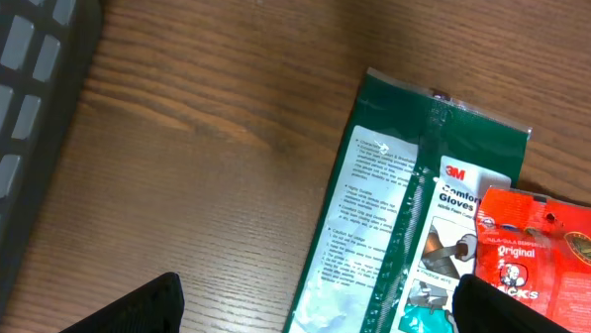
Sideways direction to move the gripper toward the green pack near <427, 151>? -> Right
As the image shows it, is the red snack packet near <549, 240> left or right of the green pack near <427, 151>? -> Right
quick one: in the image, would the red snack packet near <549, 240> go down or up to get to the green pack near <427, 151>? -> Up
